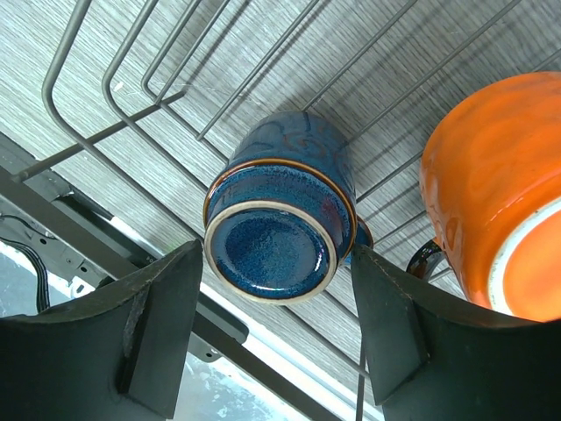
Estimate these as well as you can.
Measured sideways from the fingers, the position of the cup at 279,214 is 2 millimeters to the right.
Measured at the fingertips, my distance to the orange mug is 86 millimeters.
